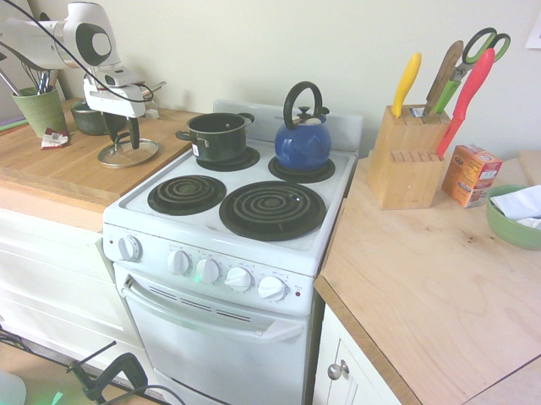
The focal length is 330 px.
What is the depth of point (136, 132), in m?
0.89
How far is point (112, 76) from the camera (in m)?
0.78
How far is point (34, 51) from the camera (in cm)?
68.1
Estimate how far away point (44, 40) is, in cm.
67.2
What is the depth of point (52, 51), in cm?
68.1
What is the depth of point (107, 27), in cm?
76.7
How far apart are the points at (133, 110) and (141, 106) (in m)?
0.03
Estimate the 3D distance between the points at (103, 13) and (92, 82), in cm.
15.9
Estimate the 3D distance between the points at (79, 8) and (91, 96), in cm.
22.5
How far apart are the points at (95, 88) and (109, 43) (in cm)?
15.0
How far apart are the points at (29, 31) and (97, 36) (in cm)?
12.7
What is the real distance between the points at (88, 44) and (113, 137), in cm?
29.8
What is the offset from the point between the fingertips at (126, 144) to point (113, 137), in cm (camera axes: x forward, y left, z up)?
0.5, 3.9, 2.3
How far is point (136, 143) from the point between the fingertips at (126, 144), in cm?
5.0
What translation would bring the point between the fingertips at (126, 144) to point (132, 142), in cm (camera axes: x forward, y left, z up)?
-4.0, -3.4, 0.0
